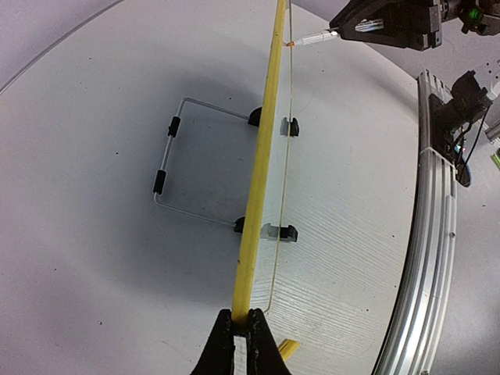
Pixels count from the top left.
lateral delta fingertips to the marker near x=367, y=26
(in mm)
Right 118mm.

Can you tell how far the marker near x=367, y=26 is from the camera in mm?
206mm.

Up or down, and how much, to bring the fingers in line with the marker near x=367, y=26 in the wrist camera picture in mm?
Up 133mm.

